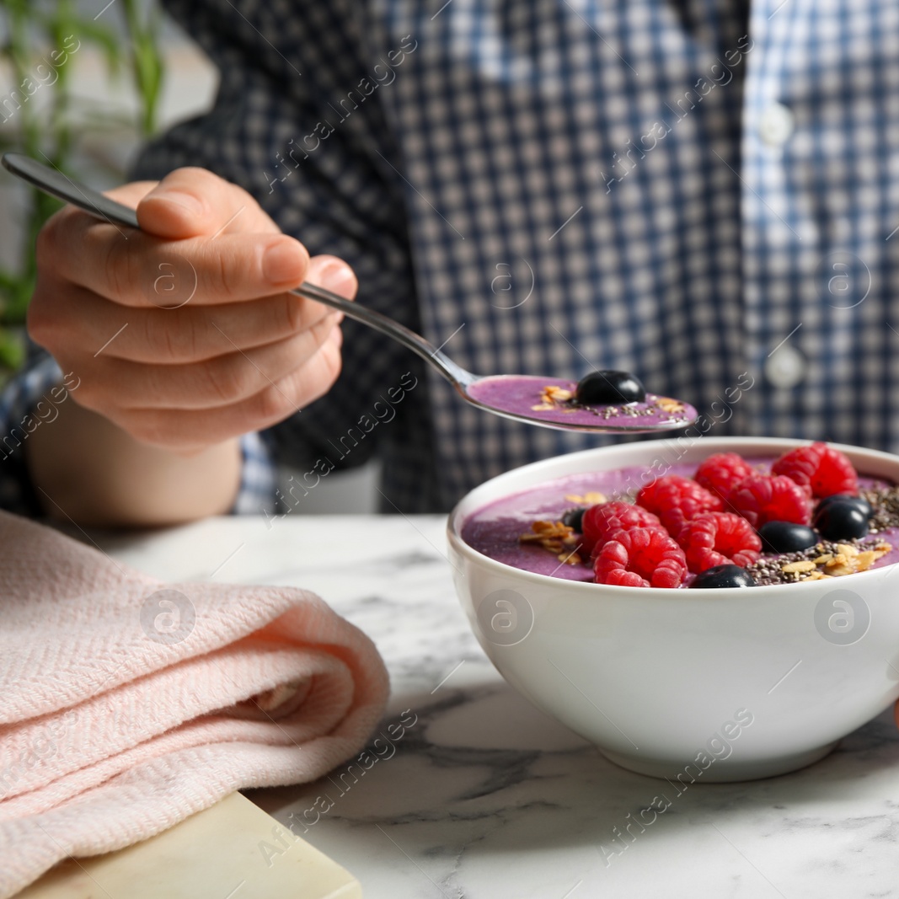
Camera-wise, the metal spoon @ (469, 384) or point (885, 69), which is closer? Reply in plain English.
Depth-wise, of the metal spoon @ (469, 384) and point (885, 69), the nearer is the metal spoon @ (469, 384).
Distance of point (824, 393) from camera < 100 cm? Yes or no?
Yes
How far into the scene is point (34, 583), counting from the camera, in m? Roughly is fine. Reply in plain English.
The camera sees point (34, 583) at a depth of 0.42 m.
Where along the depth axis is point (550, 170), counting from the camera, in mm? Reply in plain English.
The range from the camera to point (550, 170) is 615 mm.
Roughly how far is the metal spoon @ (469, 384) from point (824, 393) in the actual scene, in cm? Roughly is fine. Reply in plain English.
distance from the metal spoon @ (469, 384) to point (824, 393) is roughly 21 cm
